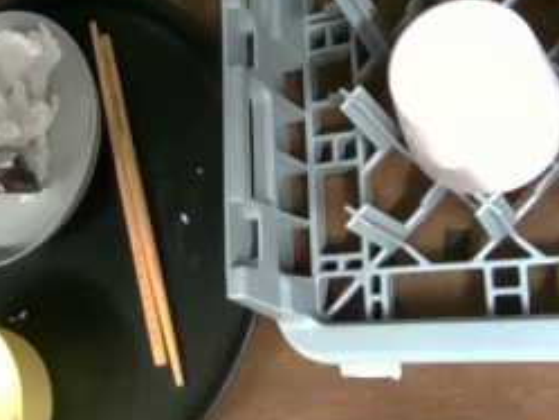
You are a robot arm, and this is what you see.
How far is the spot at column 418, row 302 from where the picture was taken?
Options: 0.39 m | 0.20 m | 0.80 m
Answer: 0.39 m
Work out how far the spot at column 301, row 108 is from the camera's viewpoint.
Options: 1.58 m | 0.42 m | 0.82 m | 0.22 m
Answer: 0.42 m
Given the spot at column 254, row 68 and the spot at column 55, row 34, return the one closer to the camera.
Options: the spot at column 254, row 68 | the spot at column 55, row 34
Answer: the spot at column 254, row 68
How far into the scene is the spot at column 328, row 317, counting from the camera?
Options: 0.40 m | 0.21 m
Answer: 0.40 m
